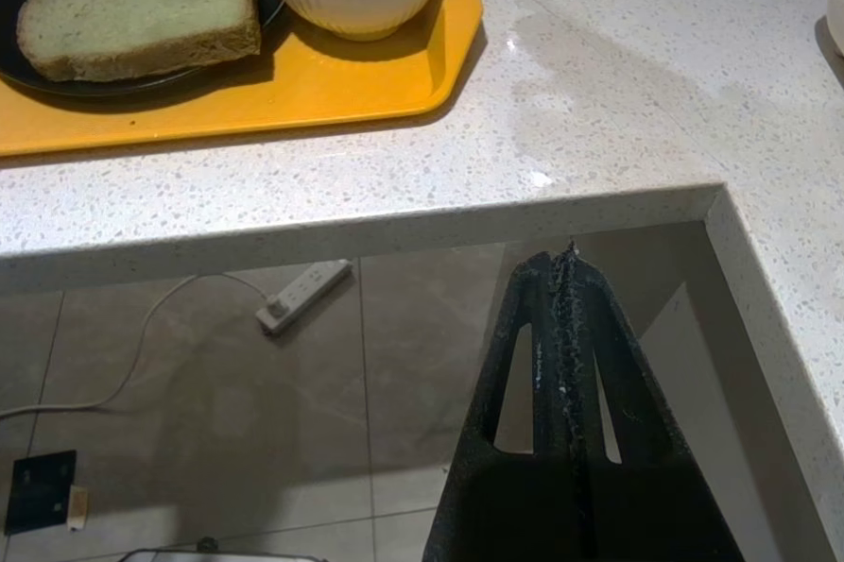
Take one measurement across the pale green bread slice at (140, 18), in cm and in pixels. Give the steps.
Actual size ≈ 14.4 cm
Endpoints: (17, 33), (255, 5)
Size in pixels = sqrt((255 - 17)^2 + (33 - 5)^2) = 240 px
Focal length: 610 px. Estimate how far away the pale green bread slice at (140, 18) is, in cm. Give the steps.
Distance from the camera = focal length * actual size / size in pixels = 610 * 14.4 / 240 = 36.6 cm
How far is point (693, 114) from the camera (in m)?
0.396
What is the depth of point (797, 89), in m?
0.411
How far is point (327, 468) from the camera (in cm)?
114.3
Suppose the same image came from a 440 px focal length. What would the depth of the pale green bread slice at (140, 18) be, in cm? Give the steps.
Distance from the camera = focal length * actual size / size in pixels = 440 * 14.4 / 240 = 26.4 cm
